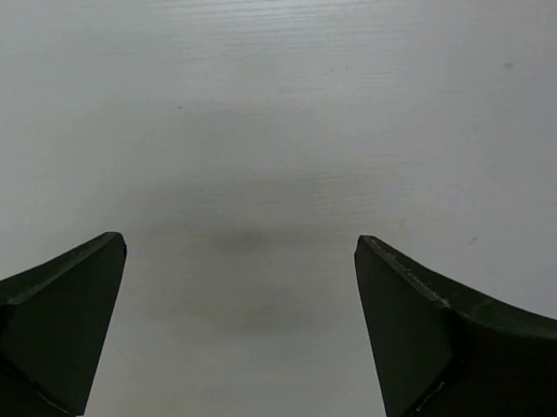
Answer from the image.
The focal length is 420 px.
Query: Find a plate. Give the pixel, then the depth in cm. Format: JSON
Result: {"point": null, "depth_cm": null}
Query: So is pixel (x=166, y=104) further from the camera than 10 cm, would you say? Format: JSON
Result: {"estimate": true}
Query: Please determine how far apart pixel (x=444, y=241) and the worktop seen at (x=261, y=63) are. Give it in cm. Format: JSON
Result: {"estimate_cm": 17.5}
